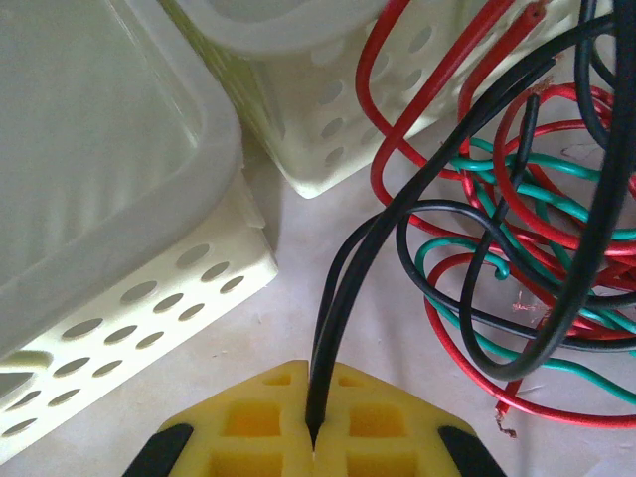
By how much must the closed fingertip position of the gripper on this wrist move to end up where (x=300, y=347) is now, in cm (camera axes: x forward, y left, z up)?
(3.8, 0.4, -0.1)

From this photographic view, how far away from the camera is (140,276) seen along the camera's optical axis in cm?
8.2

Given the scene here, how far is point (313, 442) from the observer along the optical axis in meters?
0.061

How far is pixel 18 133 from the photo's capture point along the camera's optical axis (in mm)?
181

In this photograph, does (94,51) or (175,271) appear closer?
(175,271)

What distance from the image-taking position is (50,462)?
0.421 feet

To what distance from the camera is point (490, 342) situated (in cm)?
12.1

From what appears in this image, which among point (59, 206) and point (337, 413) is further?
point (59, 206)

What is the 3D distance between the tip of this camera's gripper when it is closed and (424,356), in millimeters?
48

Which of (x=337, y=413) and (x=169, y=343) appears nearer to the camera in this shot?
(x=337, y=413)

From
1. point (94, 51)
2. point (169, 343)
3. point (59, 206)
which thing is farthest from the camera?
point (94, 51)

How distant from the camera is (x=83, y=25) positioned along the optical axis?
20.3 centimetres

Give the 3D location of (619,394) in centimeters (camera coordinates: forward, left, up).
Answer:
(11.0, -8.8, -4.3)

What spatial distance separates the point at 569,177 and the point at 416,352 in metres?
0.086

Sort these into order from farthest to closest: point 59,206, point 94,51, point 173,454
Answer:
1. point 94,51
2. point 59,206
3. point 173,454

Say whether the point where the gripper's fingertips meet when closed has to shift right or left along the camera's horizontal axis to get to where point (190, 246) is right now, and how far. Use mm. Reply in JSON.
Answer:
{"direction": "left", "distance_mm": 27}

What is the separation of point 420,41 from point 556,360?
101 millimetres

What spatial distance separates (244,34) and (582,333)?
0.394ft

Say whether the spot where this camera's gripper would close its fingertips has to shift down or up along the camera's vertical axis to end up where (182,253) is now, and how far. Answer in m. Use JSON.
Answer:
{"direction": "up", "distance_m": 0.032}

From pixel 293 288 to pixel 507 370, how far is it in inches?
3.16

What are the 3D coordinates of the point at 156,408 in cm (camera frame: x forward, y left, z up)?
(13.0, 5.2, -5.6)

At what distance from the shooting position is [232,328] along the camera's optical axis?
0.137 m

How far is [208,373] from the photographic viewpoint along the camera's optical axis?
13.3cm

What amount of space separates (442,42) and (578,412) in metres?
0.116

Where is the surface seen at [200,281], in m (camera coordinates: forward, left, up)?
(0.104, 0.030, -0.011)

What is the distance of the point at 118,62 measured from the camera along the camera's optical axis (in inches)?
7.46

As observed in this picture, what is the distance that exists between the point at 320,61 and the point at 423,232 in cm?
7.5
